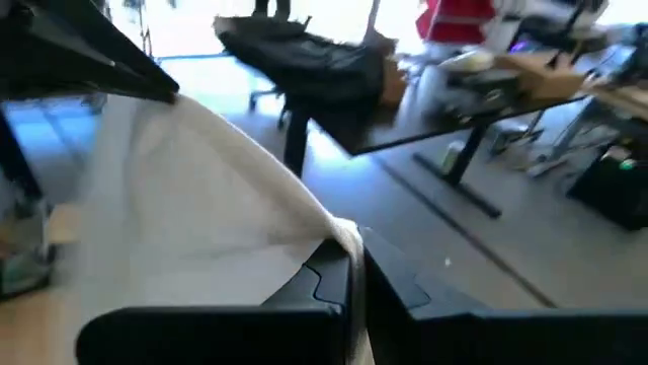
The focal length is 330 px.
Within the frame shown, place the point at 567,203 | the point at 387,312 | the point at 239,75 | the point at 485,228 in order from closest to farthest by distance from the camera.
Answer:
the point at 387,312 < the point at 485,228 < the point at 567,203 < the point at 239,75

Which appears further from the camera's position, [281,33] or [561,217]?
[561,217]

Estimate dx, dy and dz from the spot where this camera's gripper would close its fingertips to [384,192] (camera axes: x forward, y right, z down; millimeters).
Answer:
(2035, 378, 33)

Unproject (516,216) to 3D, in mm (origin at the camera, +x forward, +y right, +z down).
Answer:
(2179, 1283, 215)

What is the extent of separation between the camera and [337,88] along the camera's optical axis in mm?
1071

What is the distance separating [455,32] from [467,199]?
1245mm

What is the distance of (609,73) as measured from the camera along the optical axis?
180.7 centimetres

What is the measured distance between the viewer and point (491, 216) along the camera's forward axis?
6.975 ft

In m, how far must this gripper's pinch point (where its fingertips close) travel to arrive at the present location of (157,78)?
0.137

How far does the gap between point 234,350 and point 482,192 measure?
256.6 cm

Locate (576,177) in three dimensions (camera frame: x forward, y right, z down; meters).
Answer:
(2.688, 2.083, -0.052)

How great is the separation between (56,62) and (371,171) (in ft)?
7.199

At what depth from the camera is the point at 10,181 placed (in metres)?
0.652

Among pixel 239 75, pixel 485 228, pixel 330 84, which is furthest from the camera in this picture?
pixel 239 75

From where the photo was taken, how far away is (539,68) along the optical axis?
52.61 inches

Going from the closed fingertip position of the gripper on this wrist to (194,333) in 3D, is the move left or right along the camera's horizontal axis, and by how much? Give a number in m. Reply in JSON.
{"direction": "left", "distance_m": 0.024}

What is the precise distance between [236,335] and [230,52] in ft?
4.490

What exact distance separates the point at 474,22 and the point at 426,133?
1.852m

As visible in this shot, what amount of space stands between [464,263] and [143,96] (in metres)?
1.877

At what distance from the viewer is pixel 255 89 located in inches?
118.79

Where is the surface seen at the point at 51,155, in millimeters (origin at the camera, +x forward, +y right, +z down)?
(1872, -1575, -164)

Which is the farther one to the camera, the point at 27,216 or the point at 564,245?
the point at 564,245

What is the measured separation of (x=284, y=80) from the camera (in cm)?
109.1

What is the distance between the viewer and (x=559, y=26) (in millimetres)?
2082

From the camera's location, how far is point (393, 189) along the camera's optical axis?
217.9 centimetres

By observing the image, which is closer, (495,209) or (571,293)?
(571,293)

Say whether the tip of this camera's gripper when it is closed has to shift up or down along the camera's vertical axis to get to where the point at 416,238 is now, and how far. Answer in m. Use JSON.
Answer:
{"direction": "down", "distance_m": 0.289}
